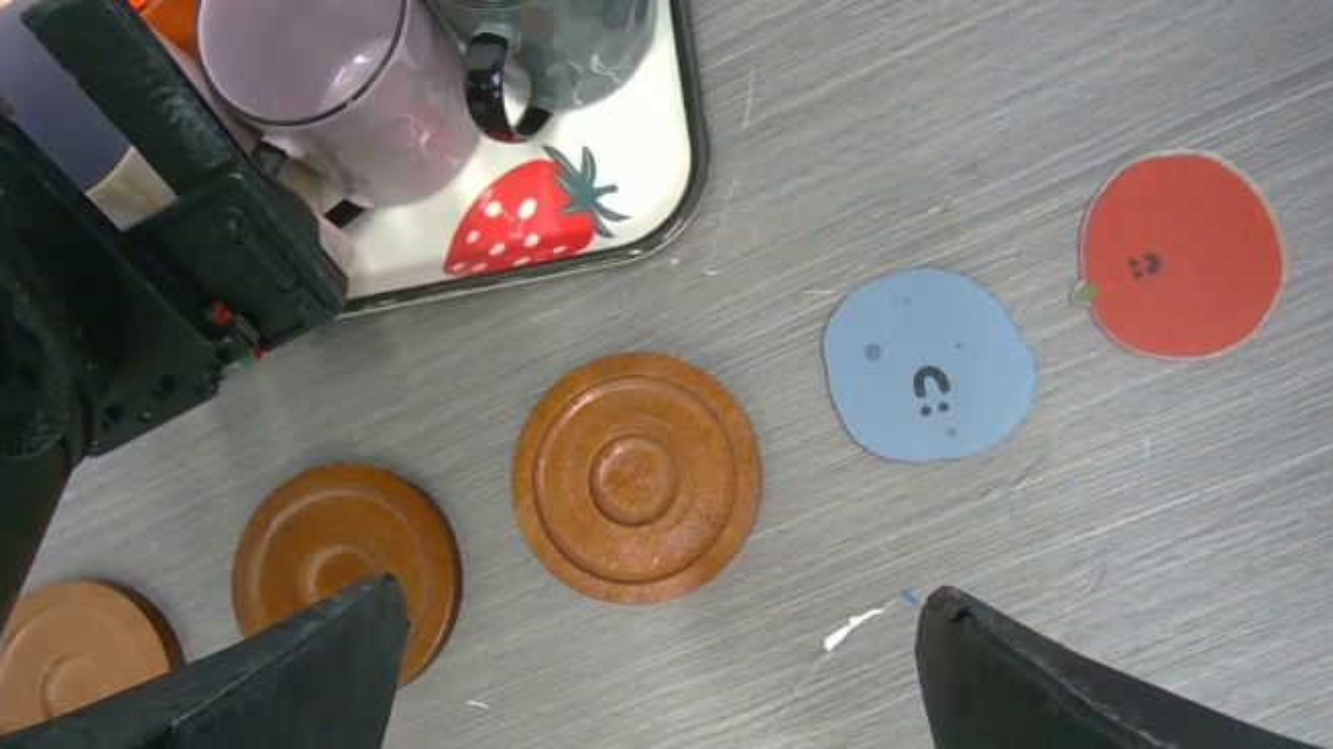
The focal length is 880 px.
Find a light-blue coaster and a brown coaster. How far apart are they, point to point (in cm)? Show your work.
Light-blue coaster: at (933, 367), depth: about 37.3 cm
Brown coaster: at (638, 467), depth: about 38.6 cm
Difference across the image: about 13.3 cm
Depth difference = 38.6 - 37.3 = 1.3 cm
Straight-line distance = sqrt(difference across the image^2 + depth difference^2) = sqrt(13.3^2 + 1.3^2) = 13.4 cm
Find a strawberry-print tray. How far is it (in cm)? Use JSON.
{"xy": [572, 202], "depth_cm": 40.1}
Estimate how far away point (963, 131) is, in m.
0.38
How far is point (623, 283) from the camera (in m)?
0.40
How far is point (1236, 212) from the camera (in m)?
0.36
